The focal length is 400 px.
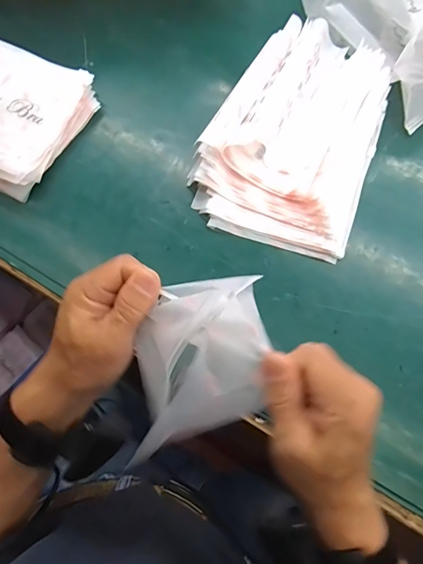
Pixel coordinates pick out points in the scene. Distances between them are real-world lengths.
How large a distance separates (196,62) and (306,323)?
15.82 inches

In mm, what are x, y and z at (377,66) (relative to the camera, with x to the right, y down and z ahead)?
(185, -240, 440)

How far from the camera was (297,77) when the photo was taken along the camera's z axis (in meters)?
0.446

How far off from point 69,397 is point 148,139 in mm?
323

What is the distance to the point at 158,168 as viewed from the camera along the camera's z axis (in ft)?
1.522

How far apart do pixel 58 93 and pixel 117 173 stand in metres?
0.120

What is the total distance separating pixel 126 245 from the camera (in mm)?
433

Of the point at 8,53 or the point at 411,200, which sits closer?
the point at 411,200

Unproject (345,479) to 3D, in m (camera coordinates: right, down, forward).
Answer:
(0.085, 0.125, 0.251)

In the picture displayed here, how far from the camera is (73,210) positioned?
0.455 m

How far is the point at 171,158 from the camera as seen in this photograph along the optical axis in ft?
1.535

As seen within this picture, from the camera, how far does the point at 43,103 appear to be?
1.538 feet

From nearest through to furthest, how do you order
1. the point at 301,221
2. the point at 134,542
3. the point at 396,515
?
the point at 134,542
the point at 396,515
the point at 301,221

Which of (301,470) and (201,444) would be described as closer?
(301,470)

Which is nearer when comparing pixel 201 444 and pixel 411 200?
pixel 411 200

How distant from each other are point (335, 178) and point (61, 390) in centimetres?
33.9

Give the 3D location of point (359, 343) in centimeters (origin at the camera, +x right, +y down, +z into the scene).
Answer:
(14.7, 6.1, 39.4)

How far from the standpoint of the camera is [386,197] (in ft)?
1.457

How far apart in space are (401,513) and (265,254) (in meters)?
0.270

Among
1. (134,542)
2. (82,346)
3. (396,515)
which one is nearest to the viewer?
(82,346)

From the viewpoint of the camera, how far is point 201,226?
17.44 inches

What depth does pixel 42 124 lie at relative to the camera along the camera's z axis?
46.3 cm

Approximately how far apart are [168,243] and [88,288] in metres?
0.163
